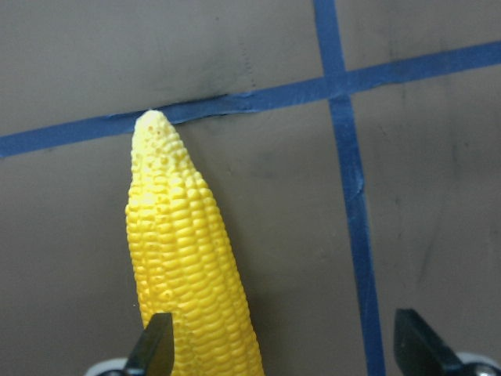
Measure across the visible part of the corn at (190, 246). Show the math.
Real size ≈ 4.2 cm
Opposite edges: (132, 262), (227, 237)
Size in the image = √((227 − 132)² + (262 − 237)²) = 98 px
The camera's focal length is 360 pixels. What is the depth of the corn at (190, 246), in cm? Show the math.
Depth = focal length × real size / size in the image = 360 × 4.2 / 98 = 15.4 cm
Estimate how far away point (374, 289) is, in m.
0.188
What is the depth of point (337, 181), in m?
0.177
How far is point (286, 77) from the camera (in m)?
0.168
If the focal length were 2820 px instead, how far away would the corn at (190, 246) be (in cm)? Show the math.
Depth = focal length × real size / size in the image = 2820 × 4.2 / 98 = 120.9 cm
